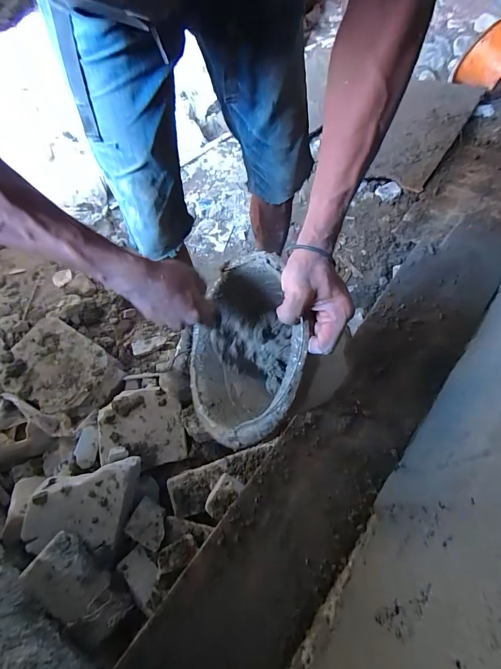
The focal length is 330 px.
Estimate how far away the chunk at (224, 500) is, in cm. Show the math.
Edges: (237, 478), (209, 516)
Real size ~ 9.9 cm
Size in pixels = sqrt((237 - 209)**2 + (516 - 478)**2) = 47 px
Distance from the camera = focal length * real size / size in pixels = 330 * 9.9 / 47 = 69.5 cm
